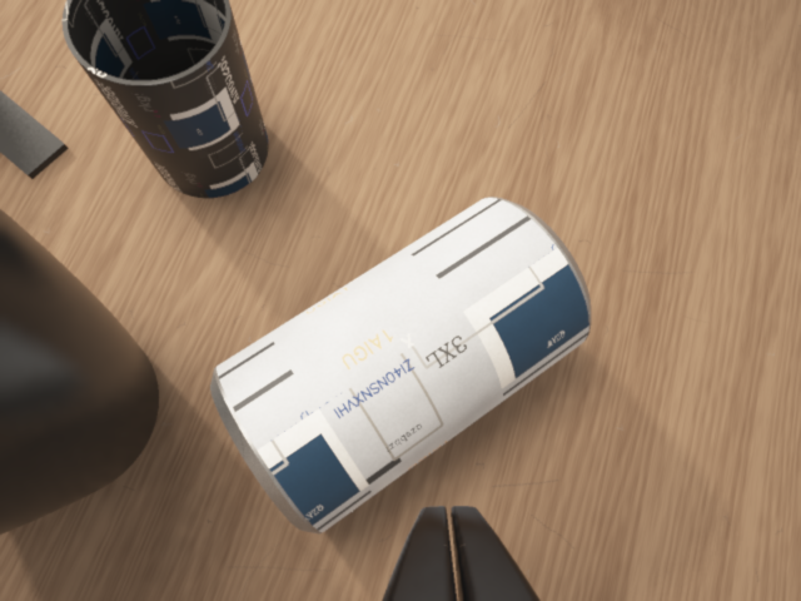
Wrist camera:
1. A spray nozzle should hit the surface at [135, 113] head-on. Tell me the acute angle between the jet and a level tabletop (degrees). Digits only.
1
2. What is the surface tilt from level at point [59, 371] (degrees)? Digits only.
86
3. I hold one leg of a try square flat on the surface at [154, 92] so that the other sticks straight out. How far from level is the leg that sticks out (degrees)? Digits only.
0
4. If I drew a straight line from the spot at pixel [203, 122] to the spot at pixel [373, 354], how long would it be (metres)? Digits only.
0.106
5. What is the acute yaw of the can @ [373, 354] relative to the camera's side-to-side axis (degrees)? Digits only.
35
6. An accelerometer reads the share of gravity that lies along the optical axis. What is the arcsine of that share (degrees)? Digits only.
74
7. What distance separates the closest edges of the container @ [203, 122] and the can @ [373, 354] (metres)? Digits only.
0.074
